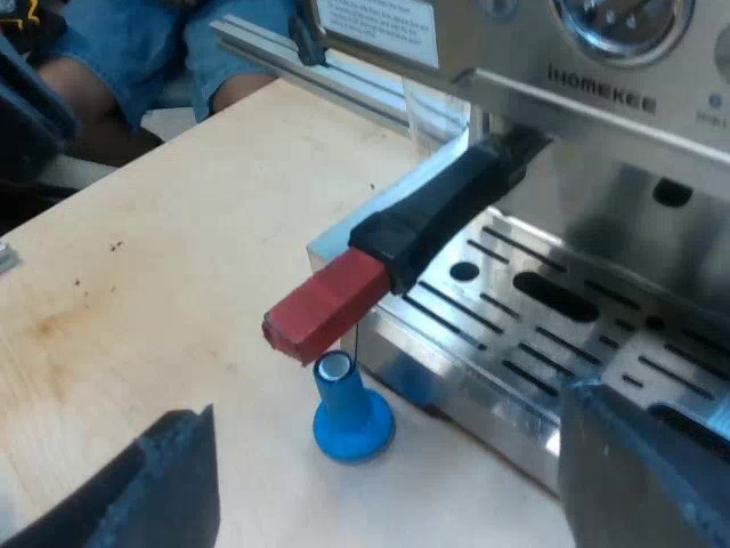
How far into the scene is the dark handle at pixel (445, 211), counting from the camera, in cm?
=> Close to 28.1 centimetres.
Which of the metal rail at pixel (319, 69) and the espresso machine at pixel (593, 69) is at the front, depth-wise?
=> The espresso machine is the nearer one.
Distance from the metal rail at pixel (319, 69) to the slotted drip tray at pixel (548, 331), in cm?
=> ~42.7 centimetres
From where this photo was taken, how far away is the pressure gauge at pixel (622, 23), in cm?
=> It's 20.6 centimetres away.
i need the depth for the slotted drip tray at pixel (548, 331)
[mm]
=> Approximately 403 millimetres.
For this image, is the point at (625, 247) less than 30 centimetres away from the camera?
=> Nope
